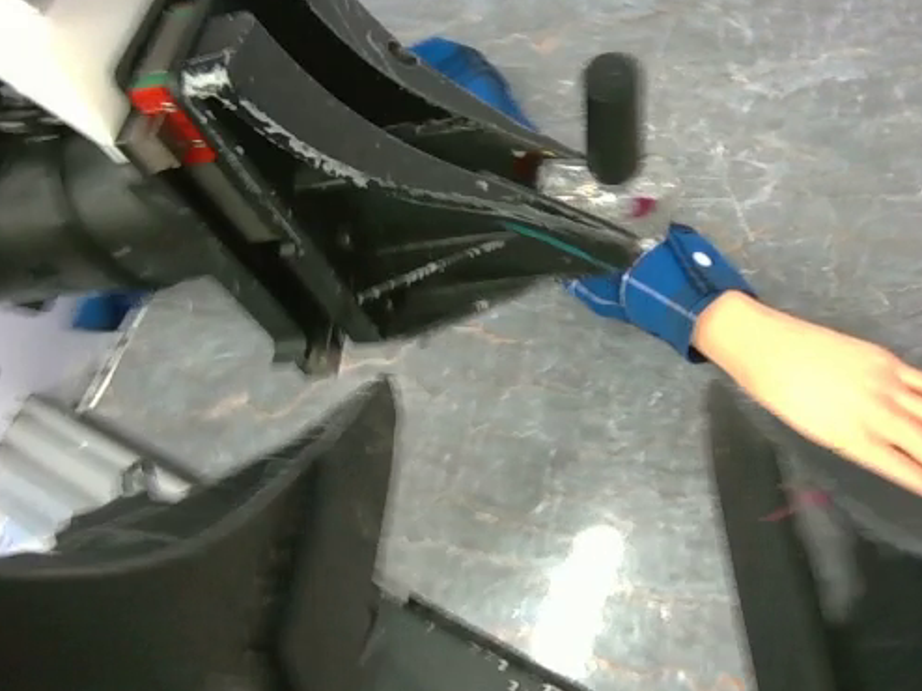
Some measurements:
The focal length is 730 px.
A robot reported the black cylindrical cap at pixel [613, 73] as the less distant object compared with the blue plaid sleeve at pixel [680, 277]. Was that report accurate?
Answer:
yes
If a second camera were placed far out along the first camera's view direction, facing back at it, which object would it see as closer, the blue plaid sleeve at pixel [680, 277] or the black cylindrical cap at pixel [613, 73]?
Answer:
the blue plaid sleeve
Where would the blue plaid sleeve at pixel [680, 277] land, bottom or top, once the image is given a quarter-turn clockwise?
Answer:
bottom
